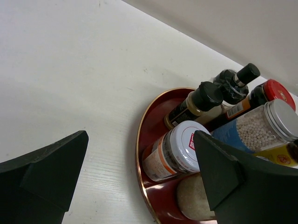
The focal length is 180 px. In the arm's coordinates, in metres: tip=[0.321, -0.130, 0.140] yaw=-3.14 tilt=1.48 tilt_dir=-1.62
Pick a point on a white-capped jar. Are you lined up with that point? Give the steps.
White-capped jar: pixel (179, 149)
Spot straight below the gripper: (97, 172)
Gap right in the image ~ 0.061 m
Gap up in the image ~ 0.009 m
Image right, in the arm's axes = (cos(yaw), sin(yaw)) = (cos(-3.14), sin(-3.14)) = (-1.000, -0.002)
Image up, in the arm's axes = (-sin(yaw), cos(yaw)) = (0.002, -1.000)
Move = gap right * image right + gap up * image up = 0.061 * (-1.000, -0.002) + 0.009 * (0.002, -1.000) = (-0.061, -0.009) m
New position = tip + move = (0.321, -0.130) + (-0.061, -0.009) = (0.260, -0.139) m
Distance to move = sqrt((-0.061)**2 + (-0.009)**2) = 0.062 m
Lined up (within 0.02 m)? 0.062 >= 0.02, so no
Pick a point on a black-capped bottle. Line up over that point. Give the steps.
Black-capped bottle: pixel (205, 95)
Spot straight below the gripper: (97, 172)
Gap right in the image ~ 0.106 m
Gap up in the image ~ 0.092 m
Image right, in the arm's axes = (cos(yaw), sin(yaw)) = (cos(-3.14), sin(-3.14)) = (-1.000, -0.002)
Image up, in the arm's axes = (-sin(yaw), cos(yaw)) = (0.002, -1.000)
Move = gap right * image right + gap up * image up = 0.106 * (-1.000, -0.002) + 0.092 * (0.002, -1.000) = (-0.106, -0.092) m
New position = tip + move = (0.321, -0.130) + (-0.106, -0.092) = (0.215, -0.222) m
Distance to move = sqrt((-0.106)**2 + (-0.092)**2) = 0.140 m
Already lined up (within 0.02 m)? 0.140 >= 0.02, so no
